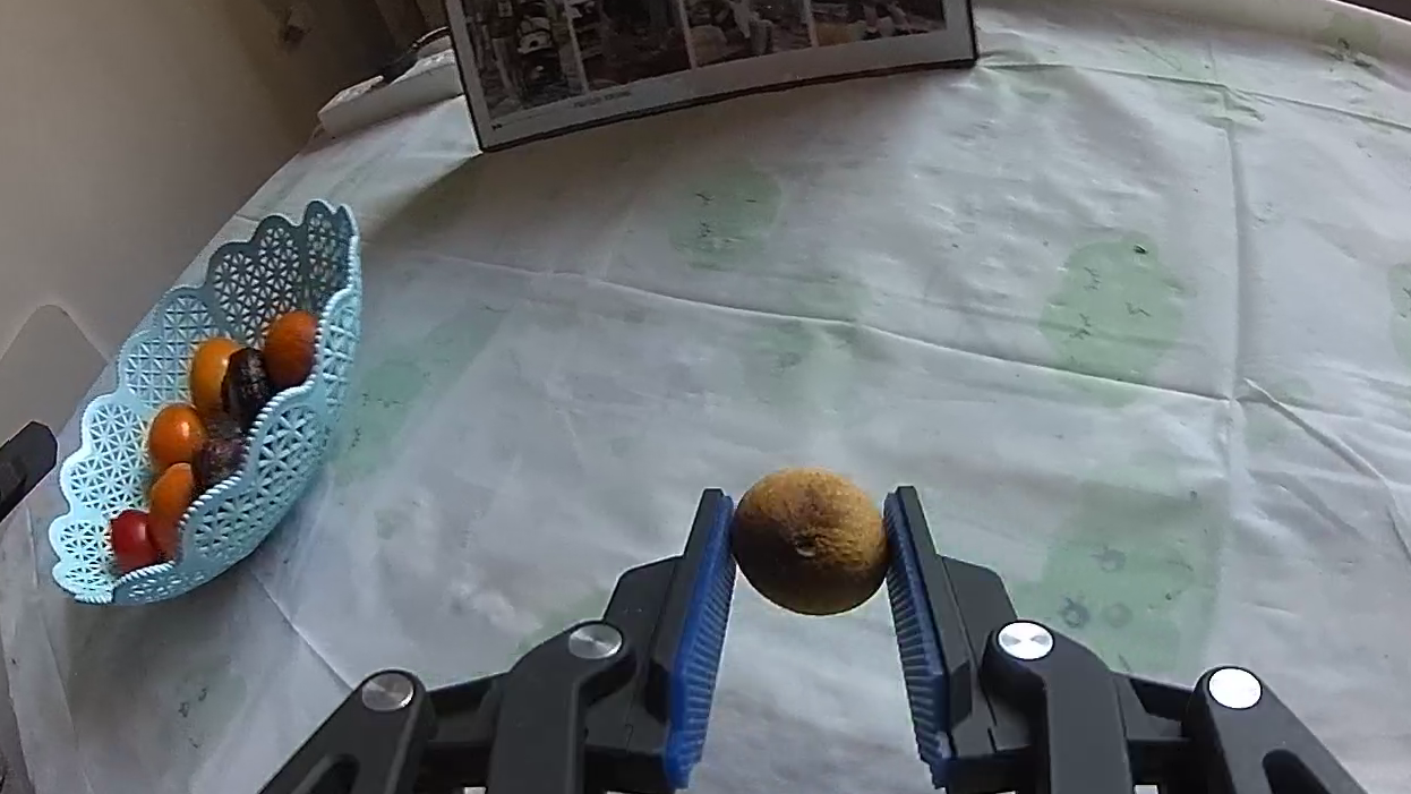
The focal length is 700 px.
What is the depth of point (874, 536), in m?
0.108
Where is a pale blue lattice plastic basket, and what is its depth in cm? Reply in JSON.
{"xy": [290, 266], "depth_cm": 28.0}
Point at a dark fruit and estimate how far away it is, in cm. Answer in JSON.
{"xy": [246, 378], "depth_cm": 21.5}
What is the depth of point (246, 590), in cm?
18.7
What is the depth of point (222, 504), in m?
0.151
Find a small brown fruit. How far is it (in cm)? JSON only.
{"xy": [812, 553], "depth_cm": 10.5}
